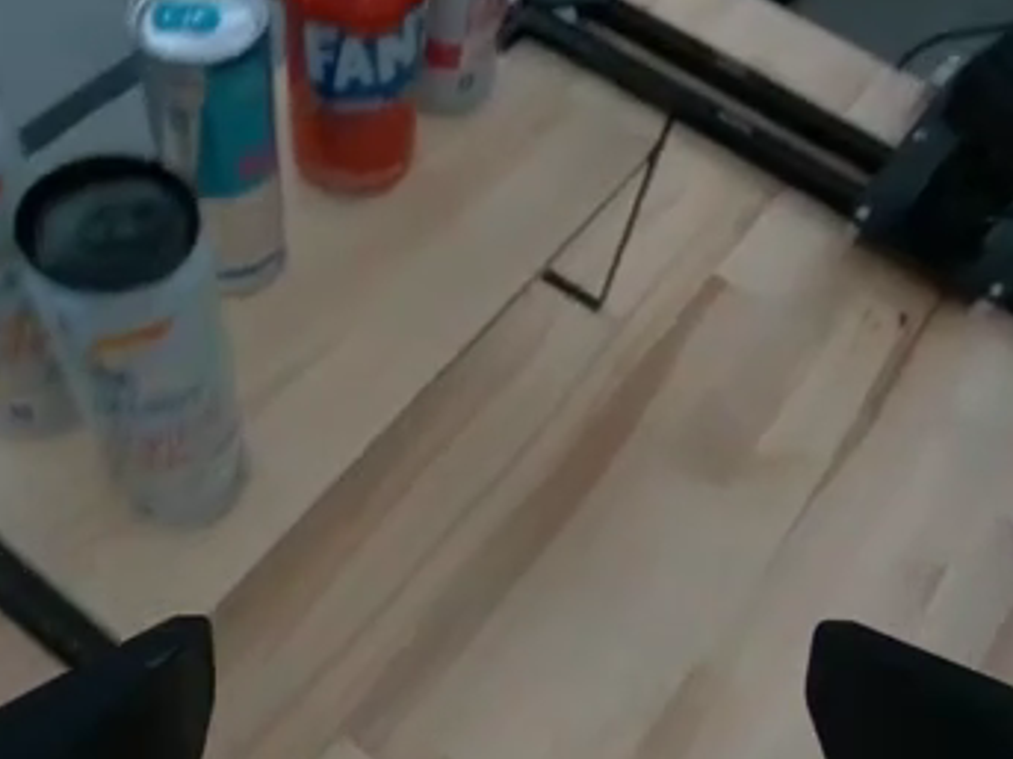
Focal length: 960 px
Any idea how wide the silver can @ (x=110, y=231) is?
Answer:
around 0.051 m
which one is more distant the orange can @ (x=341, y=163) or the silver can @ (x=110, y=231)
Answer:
the orange can
